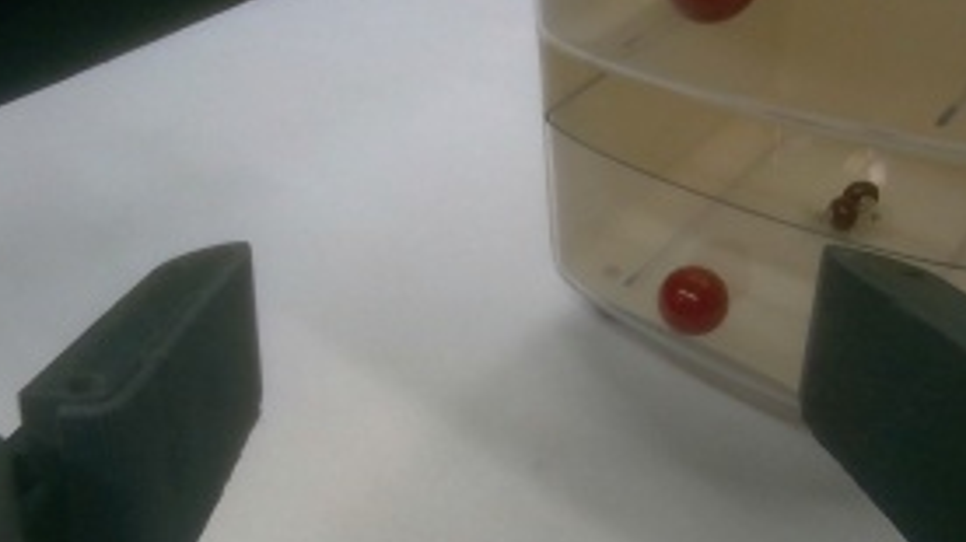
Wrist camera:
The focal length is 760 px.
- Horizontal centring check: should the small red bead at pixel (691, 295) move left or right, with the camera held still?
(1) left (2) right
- 1
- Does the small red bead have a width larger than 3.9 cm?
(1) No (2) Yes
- 1
